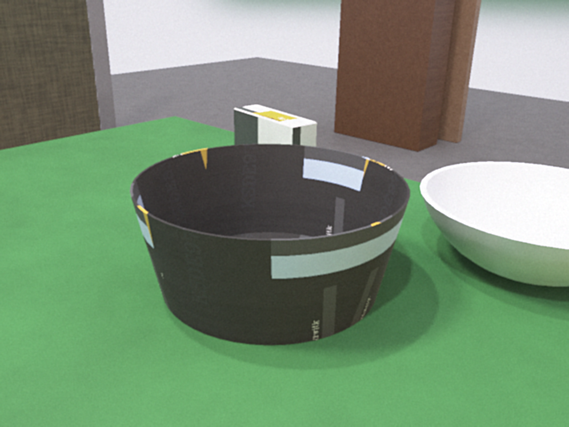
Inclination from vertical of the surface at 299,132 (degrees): 0 deg
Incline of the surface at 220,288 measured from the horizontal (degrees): 79 deg
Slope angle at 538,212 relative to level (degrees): 44 deg
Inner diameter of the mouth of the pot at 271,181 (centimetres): 13 centimetres
